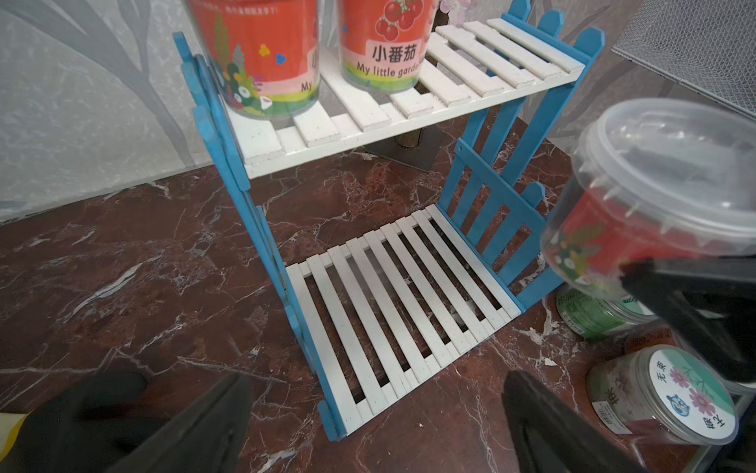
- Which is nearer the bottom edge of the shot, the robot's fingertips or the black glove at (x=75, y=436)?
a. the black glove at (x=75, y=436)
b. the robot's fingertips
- a
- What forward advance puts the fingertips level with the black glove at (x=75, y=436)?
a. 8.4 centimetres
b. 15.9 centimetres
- a
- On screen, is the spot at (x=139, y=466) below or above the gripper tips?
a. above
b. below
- b
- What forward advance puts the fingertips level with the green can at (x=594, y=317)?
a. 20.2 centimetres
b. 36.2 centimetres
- a
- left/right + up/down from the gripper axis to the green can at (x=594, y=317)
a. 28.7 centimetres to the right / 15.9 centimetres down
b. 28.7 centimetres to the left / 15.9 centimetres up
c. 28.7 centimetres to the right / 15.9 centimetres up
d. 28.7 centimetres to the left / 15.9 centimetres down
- a
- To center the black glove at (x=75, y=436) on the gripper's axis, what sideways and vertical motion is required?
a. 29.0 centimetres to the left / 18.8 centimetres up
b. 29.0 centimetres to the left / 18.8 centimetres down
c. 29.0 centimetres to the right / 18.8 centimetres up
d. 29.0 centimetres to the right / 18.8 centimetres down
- b
